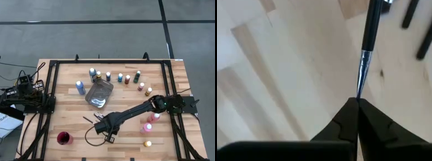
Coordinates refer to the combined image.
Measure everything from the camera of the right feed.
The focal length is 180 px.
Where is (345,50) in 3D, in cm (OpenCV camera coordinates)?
(1.6, -2.3, 13.7)

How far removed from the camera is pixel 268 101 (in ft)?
0.570

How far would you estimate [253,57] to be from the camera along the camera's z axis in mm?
155

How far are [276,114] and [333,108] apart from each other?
57mm

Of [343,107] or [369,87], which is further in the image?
[369,87]

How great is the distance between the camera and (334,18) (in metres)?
0.127

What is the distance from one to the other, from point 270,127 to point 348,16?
0.134 metres

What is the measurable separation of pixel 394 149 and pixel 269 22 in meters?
0.124

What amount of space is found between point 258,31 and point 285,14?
2.7 centimetres

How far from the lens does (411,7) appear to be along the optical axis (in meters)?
0.114

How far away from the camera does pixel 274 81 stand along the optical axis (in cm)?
16.2

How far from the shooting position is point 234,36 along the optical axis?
0.487ft

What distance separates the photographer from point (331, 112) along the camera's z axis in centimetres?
16.7

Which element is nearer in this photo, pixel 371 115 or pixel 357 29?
pixel 371 115

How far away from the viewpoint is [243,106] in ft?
0.598

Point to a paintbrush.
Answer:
[372, 27]

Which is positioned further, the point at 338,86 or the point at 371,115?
the point at 338,86

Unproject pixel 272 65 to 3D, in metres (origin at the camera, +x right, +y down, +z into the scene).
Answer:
(-0.043, -0.012, 0.155)
